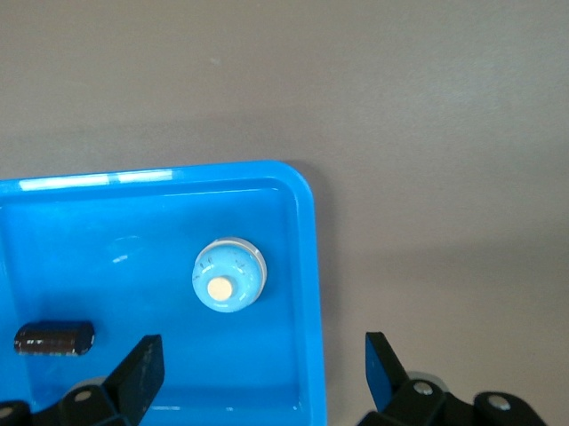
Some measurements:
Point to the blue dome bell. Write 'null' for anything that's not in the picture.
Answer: [228, 276]
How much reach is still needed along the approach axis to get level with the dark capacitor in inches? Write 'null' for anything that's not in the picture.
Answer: Roughly 5.8 inches.
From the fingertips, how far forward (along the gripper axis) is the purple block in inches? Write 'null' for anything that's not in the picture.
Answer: null
